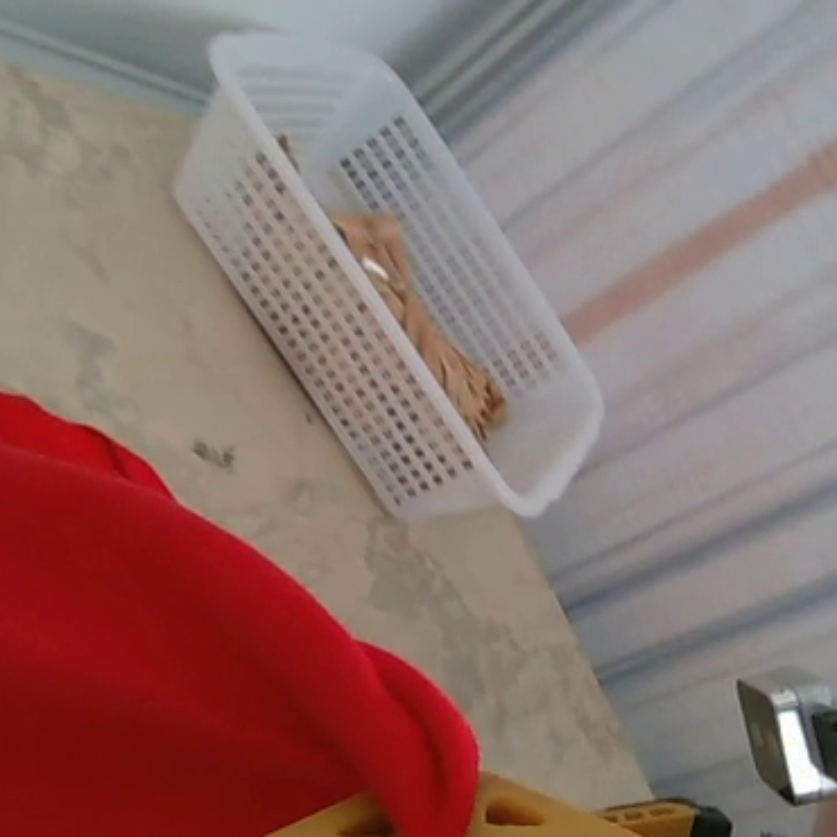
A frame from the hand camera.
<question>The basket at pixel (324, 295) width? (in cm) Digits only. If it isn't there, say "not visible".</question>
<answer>34.8</answer>
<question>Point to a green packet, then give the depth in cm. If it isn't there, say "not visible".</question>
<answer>not visible</answer>
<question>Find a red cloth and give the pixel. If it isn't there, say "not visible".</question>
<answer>(439, 826)</answer>
